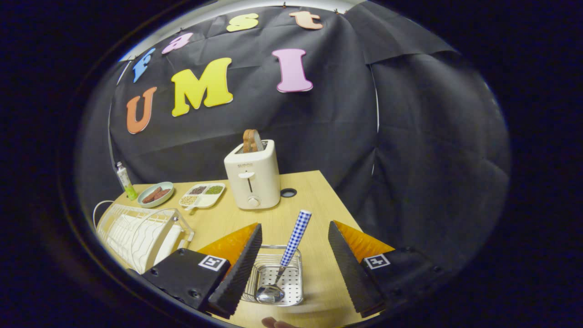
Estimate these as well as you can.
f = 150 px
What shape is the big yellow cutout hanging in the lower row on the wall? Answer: It is shaped like the letter M.
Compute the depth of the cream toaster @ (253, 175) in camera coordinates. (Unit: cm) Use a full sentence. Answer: The z-distance from the camera to the cream toaster @ (253, 175) is 31.7 cm.
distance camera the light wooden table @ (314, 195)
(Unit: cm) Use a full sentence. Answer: As far as I can tell, the light wooden table @ (314, 195) is 42.9 cm from the camera.
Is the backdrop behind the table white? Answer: No, the backdrop is black.
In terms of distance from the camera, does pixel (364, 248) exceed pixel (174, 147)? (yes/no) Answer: No.
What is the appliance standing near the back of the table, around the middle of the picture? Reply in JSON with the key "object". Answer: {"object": "toaster"}
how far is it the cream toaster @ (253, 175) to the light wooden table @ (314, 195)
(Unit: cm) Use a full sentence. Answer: Taking depth into account, the cream toaster @ (253, 175) and the light wooden table @ (314, 195) are 20.3 cm apart.
